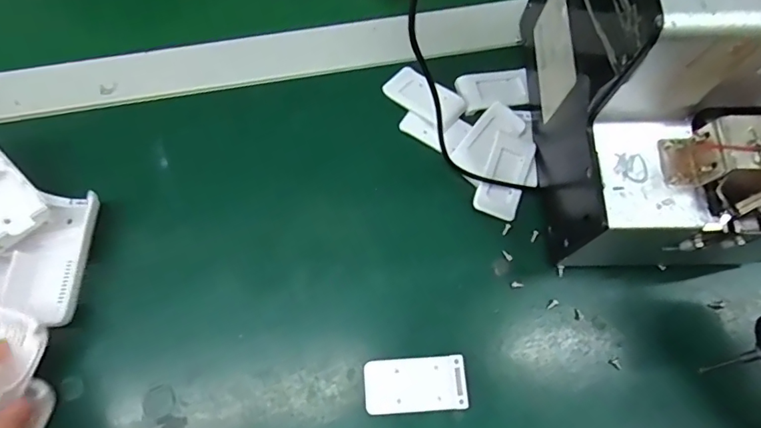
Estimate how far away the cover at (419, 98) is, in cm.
32.7
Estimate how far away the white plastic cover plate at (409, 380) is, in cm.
26.4
